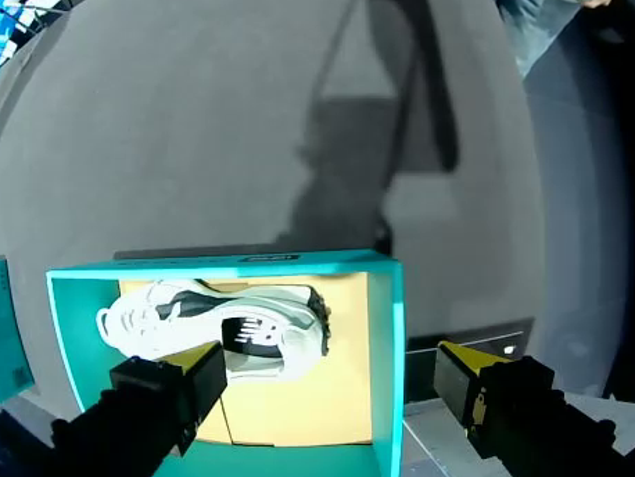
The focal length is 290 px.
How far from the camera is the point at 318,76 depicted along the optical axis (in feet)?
1.137

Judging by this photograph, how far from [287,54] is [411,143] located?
0.209 meters

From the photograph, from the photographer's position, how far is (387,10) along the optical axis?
0.339 meters

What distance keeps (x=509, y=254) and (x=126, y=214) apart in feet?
1.796

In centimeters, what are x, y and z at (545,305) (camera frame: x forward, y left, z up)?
(34.9, -35.4, -10.6)

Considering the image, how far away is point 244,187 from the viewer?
353mm

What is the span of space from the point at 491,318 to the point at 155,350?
0.435 meters

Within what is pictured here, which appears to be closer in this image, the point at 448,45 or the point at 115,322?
the point at 115,322

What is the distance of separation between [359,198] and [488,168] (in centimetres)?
18.9

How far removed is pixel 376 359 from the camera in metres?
0.304

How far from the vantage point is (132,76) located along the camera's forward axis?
352mm

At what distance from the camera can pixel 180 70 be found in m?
0.350

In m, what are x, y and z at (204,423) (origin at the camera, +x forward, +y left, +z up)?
(0.357, 0.178, -0.277)

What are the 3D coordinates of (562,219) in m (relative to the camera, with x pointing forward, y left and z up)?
(0.344, -0.384, 0.031)

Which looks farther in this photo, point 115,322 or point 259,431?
point 259,431

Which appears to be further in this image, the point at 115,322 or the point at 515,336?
the point at 515,336

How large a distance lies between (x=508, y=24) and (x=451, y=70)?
20.0 cm

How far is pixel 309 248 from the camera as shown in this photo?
0.353 meters

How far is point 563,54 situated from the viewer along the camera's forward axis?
0.332m

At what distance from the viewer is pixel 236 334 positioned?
0.307 m

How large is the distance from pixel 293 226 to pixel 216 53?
0.281 meters
